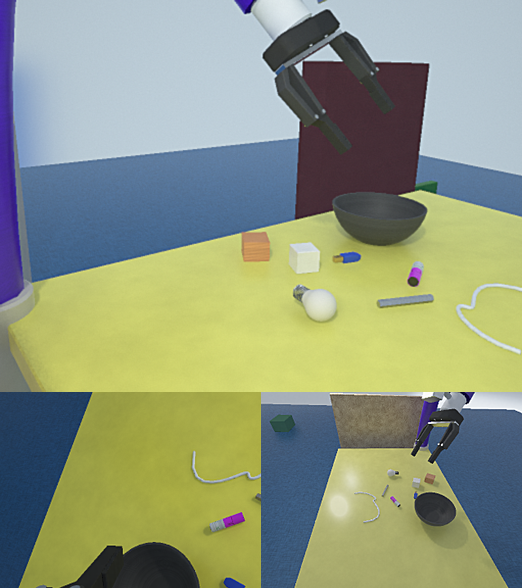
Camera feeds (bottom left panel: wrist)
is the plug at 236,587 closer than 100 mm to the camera no
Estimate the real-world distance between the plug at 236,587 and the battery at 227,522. 90 mm
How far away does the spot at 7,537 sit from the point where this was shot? 1991 mm
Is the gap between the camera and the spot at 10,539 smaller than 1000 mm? no
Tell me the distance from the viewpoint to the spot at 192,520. 347 mm
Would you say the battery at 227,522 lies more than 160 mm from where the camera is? yes
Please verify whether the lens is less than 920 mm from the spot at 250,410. yes
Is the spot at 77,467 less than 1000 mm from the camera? yes
